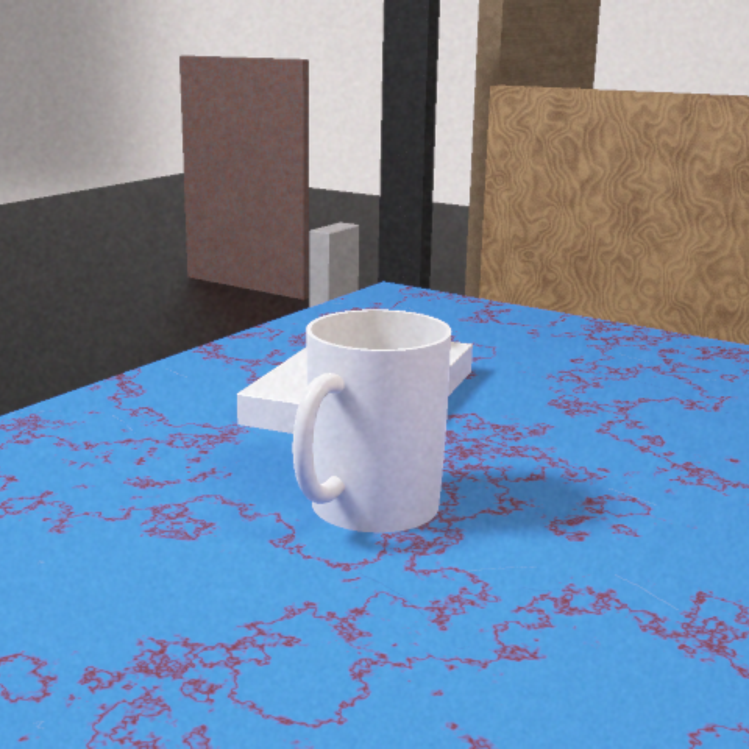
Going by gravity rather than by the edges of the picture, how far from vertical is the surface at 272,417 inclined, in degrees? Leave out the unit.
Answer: 0
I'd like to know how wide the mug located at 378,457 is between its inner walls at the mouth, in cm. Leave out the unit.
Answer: 7.1
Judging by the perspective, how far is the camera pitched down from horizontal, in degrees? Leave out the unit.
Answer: 19
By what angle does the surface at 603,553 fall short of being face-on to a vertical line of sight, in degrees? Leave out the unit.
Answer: 0
